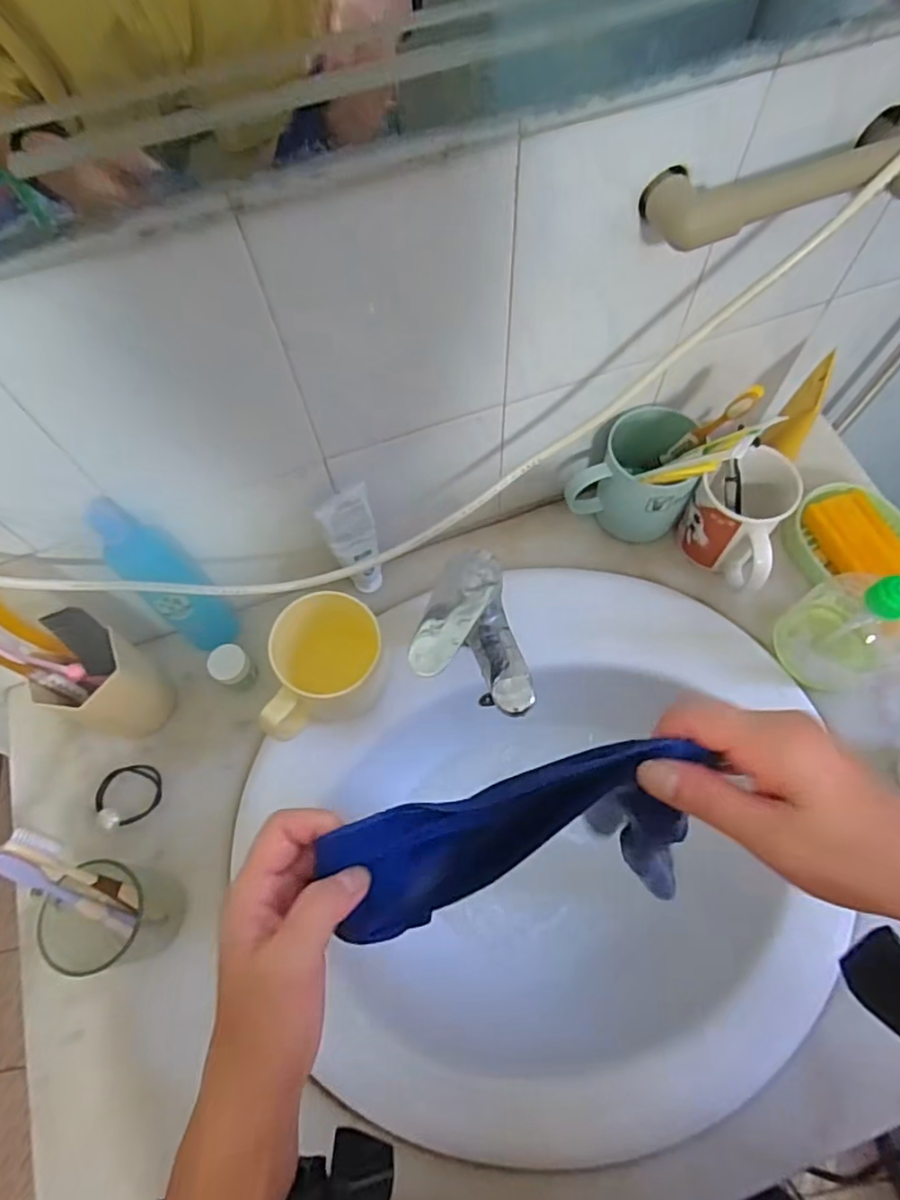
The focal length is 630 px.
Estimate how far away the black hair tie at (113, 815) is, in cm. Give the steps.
Edges: (94, 797), (163, 796)
Real size ~ 6.0 cm
Apparent size = sqrt((163 - 94)**2 + (797 - 796)**2) = 69 px
Depth = focal length * real size / apparent size = 630 * 6.0 / 69 = 54.8 cm
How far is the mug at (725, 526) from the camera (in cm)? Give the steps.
Edges: (768, 447), (714, 573)
Real size ~ 12.5 cm
Apparent size = sqrt((768 - 714)**2 + (573 - 447)**2) = 137 px
Depth = focal length * real size / apparent size = 630 * 12.5 / 137 = 57.5 cm
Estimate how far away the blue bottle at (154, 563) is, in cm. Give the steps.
Edges: (93, 501), (237, 643)
Real size ~ 16.6 cm
Apparent size = sqrt((237 - 93)**2 + (643 - 501)**2) = 202 px
Depth = focal length * real size / apparent size = 630 * 16.6 / 202 = 51.8 cm
